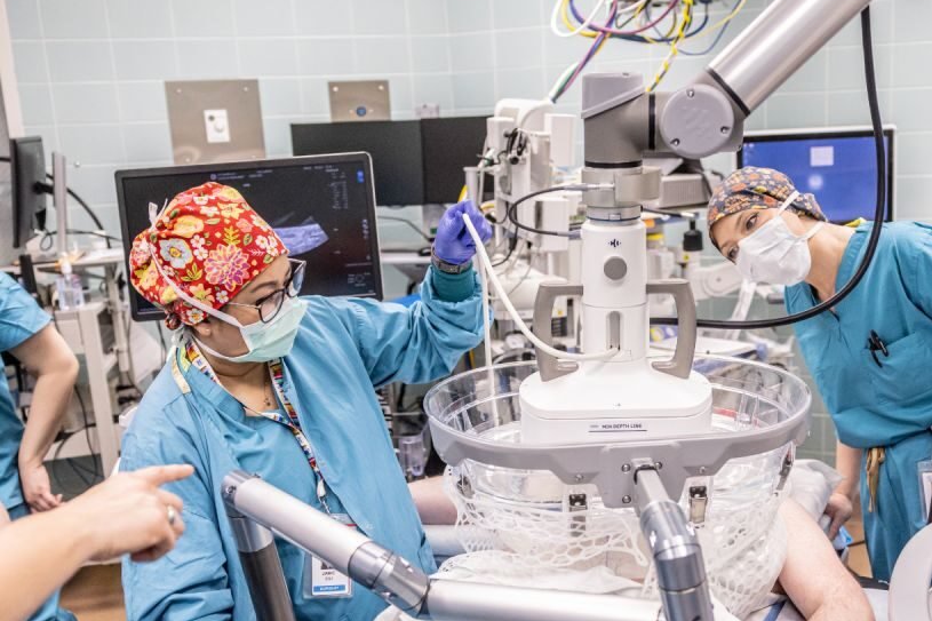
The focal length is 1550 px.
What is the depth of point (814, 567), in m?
2.206
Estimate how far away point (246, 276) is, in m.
2.432
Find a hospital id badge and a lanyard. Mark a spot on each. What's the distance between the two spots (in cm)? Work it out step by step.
Hospital id badge: at (327, 573), depth ≈ 238.5 cm
Lanyard: at (277, 416), depth ≈ 246.9 cm
Gap in the image plane ≈ 25.9 cm
Depth gap = 246.9 − 238.5 = 8.4 cm
Total distance = √(gap in the image plane² + depth gap²) = √(25.9² + 8.4²) = 27.2 cm
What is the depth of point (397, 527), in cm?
251.3
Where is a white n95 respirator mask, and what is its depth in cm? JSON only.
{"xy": [775, 253], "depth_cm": 281.5}
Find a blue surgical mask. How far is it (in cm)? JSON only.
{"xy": [255, 332], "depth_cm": 243.8}
